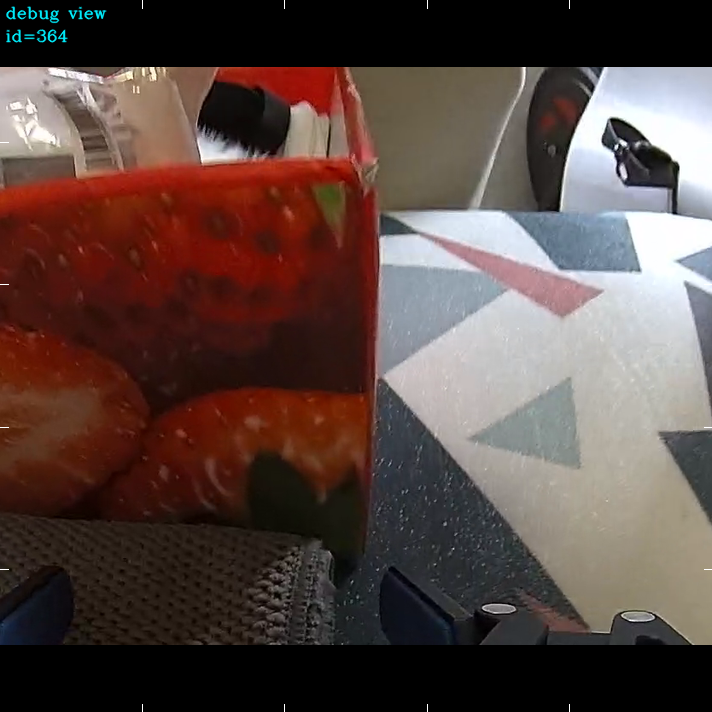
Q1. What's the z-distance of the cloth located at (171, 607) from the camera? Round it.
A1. about 14 cm

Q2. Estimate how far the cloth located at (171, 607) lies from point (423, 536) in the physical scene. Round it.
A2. about 10 cm

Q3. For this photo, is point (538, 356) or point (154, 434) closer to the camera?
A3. point (154, 434)

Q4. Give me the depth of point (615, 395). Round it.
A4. about 28 cm

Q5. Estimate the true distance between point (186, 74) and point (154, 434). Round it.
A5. about 10 cm

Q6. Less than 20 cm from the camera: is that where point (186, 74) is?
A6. yes

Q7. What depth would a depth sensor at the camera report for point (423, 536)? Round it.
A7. about 21 cm

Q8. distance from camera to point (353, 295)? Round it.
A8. about 15 cm

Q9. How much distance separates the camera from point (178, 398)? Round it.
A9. about 16 cm

